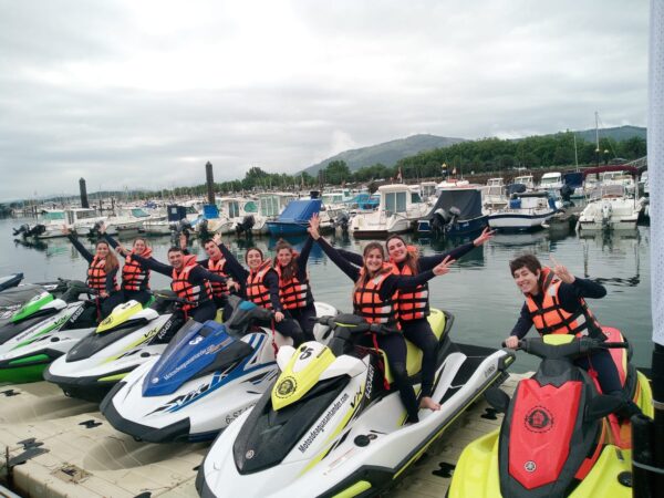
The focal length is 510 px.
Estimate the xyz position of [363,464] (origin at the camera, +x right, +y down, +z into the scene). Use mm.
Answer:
(203, 1388, 3303)

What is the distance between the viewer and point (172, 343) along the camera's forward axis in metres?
4.72

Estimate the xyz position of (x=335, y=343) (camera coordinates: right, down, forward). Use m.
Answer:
(0.03, 0.72, 3.91)

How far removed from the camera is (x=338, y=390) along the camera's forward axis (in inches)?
140

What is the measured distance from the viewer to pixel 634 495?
1.96m

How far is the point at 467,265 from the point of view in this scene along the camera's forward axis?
18.0 m

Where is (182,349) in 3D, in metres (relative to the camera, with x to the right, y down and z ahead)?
(-1.33, 0.89, 4.54)

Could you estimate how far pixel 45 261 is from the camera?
2967 cm

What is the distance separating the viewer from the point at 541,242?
23.2 m

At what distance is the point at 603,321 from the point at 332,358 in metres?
7.82

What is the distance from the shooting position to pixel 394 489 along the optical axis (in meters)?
3.84

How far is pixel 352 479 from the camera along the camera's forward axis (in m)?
3.21

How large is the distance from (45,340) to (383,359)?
4642 mm

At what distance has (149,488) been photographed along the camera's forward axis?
3898 mm

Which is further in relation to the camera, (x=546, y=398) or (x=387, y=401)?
(x=387, y=401)

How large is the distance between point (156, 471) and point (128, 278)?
368 cm

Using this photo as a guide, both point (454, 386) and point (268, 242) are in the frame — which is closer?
point (454, 386)

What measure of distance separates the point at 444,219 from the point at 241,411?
80.1 feet

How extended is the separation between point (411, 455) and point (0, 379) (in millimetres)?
5198

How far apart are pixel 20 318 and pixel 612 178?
167 feet

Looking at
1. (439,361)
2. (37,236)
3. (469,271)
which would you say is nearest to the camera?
(439,361)

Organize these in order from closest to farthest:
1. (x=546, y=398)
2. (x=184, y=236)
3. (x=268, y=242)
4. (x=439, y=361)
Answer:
(x=546, y=398) → (x=439, y=361) → (x=184, y=236) → (x=268, y=242)
